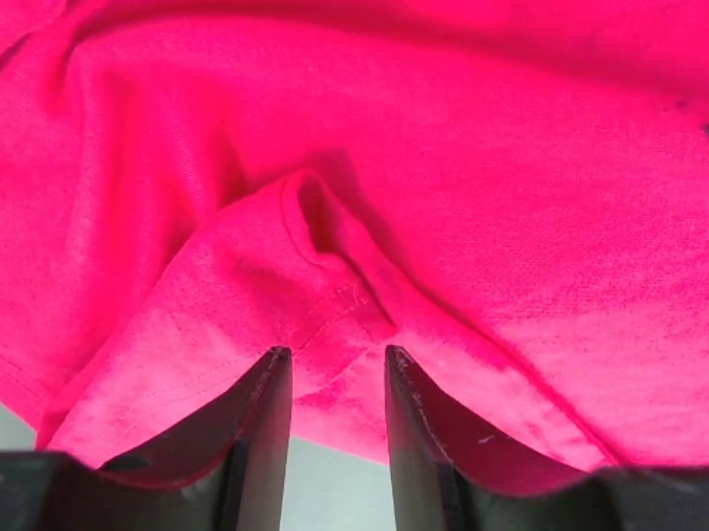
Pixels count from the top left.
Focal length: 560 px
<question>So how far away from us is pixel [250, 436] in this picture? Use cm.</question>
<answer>about 8.4 centimeters</answer>
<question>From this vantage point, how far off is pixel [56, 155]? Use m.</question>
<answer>about 0.152 meters</answer>
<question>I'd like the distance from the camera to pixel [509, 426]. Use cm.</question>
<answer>about 18.2 centimeters</answer>
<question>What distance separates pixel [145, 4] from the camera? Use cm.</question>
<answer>about 12.8 centimeters</answer>
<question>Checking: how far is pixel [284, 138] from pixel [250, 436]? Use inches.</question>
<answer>about 3.3 inches</answer>
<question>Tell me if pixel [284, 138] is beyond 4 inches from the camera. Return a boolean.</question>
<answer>true</answer>
